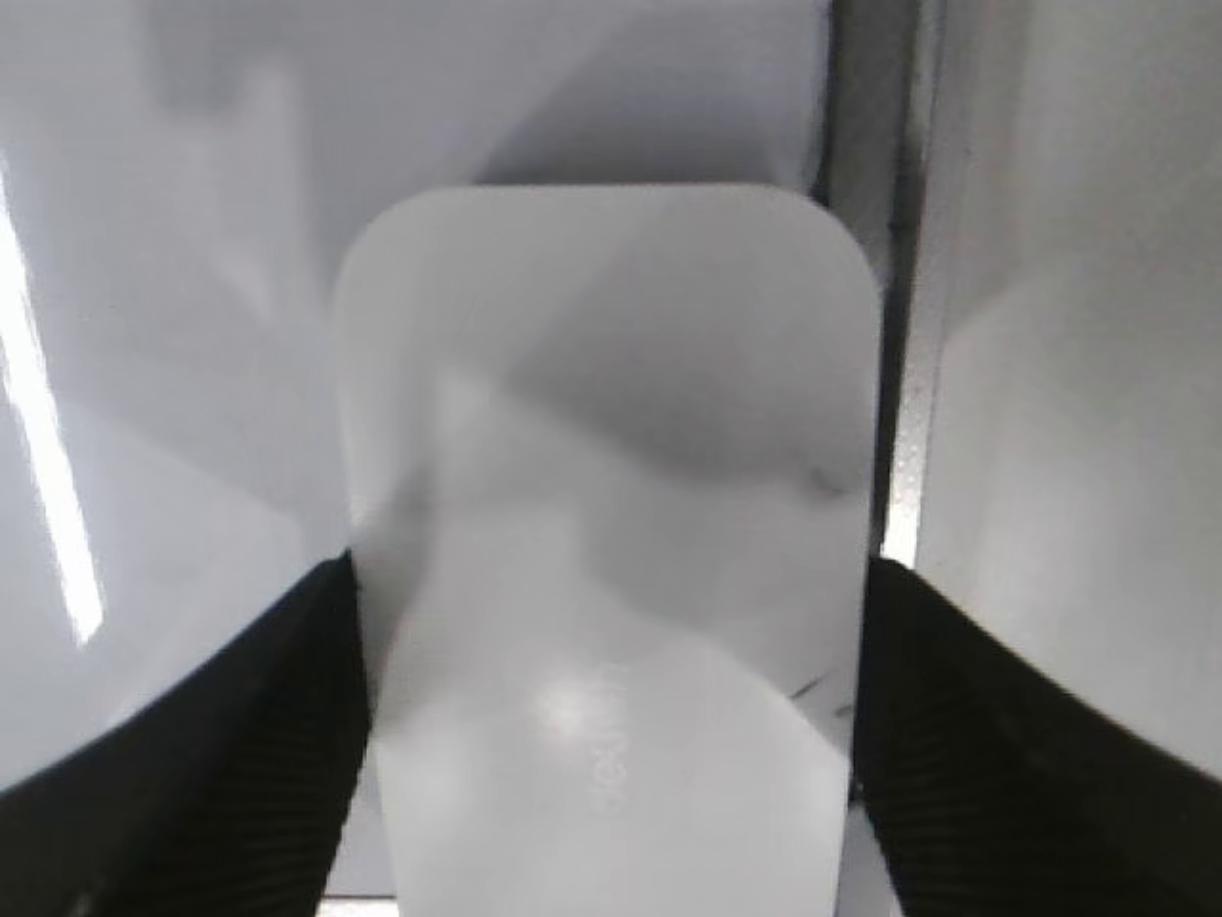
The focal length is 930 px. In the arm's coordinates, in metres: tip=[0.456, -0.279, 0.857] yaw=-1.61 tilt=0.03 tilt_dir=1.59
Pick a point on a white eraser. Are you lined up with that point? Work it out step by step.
White eraser: pixel (611, 480)
Spot straight below the gripper: (606, 619)
Gap right in the picture ≈ 0.001 m
Gap up in the picture ≈ 0.024 m
Picture right, in the arm's axes = (cos(yaw), sin(yaw)) = (cos(-1.61), sin(-1.61)) = (-0.039, -0.999)
Picture up, in the arm's axes = (-sin(yaw), cos(yaw)) = (0.999, -0.039)
Move = gap right × picture right + gap up × picture up = 0.001 × (-0.039, -0.999) + 0.024 × (0.999, -0.039) = (0.024, -0.002) m
New position = tip + move = (0.456, -0.279) + (0.024, -0.002) = (0.480, -0.281) m
Length of the move = √(0.024² + (-0.002)²) = 0.024 m
Lined up (within 0.02 m)? 0.024 ≥ 0.02, so no
